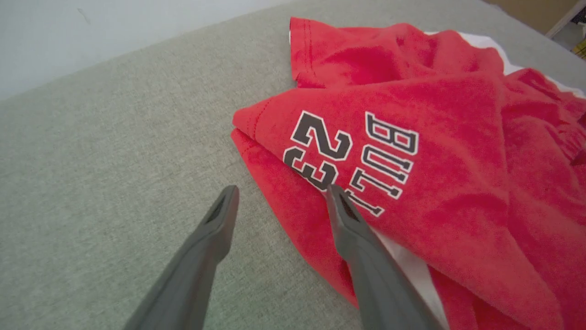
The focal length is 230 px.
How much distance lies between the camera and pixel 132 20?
313mm

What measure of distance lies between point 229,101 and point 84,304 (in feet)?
0.505

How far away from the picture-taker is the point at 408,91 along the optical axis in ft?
0.421

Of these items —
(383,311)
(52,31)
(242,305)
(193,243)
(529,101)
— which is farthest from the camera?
(52,31)

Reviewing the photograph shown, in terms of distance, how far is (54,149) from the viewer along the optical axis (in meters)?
0.158

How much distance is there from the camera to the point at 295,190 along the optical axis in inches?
5.14

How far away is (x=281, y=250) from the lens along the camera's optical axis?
0.409 ft

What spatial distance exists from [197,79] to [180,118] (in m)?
0.052

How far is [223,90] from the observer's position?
0.648ft

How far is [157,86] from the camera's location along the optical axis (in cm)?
20.0

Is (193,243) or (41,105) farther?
(41,105)

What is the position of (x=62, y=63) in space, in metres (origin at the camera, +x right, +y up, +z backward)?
(-0.322, 0.139, -0.302)

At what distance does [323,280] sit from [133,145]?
154 millimetres

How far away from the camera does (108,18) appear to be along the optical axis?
295 millimetres

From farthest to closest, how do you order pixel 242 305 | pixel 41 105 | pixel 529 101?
pixel 41 105, pixel 529 101, pixel 242 305

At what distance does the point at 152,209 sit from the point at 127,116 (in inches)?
3.59

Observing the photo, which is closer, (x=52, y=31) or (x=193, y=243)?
(x=193, y=243)

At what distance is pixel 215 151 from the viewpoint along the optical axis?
15.8cm

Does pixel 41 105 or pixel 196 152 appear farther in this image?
pixel 41 105

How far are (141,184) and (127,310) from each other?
0.227 ft

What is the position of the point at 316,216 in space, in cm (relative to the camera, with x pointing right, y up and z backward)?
(1.4, -3.0, -12.4)

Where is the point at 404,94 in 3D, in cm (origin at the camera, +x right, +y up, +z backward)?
(6.4, 3.8, -12.8)
